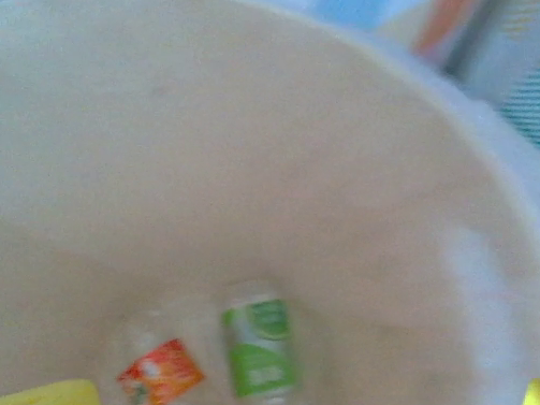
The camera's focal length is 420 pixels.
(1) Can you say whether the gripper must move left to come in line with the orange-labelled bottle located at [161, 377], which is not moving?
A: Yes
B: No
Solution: A
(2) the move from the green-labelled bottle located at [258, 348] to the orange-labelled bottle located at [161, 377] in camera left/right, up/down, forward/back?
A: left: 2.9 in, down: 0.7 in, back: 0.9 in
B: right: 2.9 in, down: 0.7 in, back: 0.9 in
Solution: A
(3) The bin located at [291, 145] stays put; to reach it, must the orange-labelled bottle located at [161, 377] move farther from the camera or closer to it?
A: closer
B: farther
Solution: A
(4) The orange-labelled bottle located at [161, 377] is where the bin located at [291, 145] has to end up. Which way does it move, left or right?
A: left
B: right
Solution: A
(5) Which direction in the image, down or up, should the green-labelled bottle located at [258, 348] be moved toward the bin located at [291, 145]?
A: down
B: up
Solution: B
